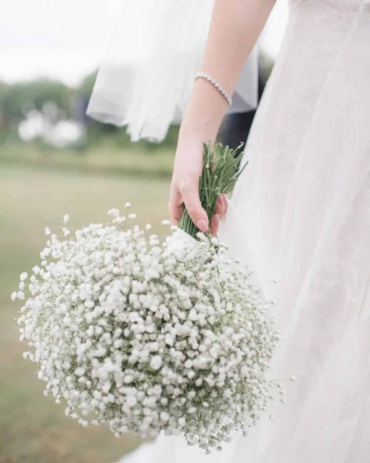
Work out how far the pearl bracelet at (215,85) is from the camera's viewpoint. Maybe 93.8 cm.
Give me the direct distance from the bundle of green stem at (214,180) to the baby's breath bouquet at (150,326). Somewhere around 26.1 cm.
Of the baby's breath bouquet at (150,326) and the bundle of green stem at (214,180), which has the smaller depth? Pretty sure it's the baby's breath bouquet.
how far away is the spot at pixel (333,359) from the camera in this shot That's 88.5 cm.
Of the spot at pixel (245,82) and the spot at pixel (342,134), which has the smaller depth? the spot at pixel (342,134)
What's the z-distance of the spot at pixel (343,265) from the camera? Roughly 90.1 cm.
